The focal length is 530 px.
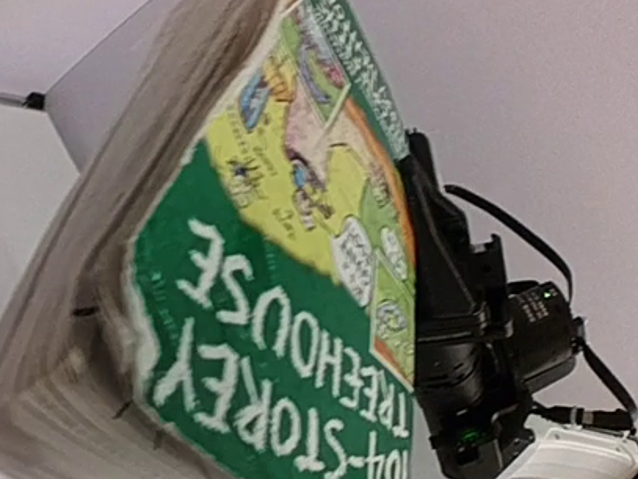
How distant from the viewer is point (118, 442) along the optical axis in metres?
0.075

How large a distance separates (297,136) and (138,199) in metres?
0.060

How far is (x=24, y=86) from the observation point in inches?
27.61

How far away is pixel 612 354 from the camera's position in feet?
2.063

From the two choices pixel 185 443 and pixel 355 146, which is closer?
pixel 185 443

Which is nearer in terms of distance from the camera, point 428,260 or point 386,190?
point 386,190

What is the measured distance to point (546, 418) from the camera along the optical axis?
1.283ft

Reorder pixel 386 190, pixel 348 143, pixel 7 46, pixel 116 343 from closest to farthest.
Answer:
pixel 116 343 < pixel 348 143 < pixel 386 190 < pixel 7 46

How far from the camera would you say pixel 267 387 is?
100mm

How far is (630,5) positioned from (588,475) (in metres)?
0.573

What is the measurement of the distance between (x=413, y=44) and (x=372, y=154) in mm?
520

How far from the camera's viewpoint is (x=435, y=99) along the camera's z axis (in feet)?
2.128

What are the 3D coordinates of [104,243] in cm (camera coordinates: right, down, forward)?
(-3.4, 0.0, 8.1)

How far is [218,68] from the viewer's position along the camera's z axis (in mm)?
120

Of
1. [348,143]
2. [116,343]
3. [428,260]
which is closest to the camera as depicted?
[116,343]

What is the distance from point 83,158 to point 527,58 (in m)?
0.639

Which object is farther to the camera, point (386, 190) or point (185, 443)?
point (386, 190)

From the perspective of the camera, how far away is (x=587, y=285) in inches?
24.74

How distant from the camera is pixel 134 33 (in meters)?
0.721

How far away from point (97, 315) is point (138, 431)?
0.062 ft

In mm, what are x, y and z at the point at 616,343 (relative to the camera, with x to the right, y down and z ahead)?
(398, 131, 626)

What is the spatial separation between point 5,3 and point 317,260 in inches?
24.20

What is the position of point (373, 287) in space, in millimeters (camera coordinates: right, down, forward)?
(17, 14, 161)
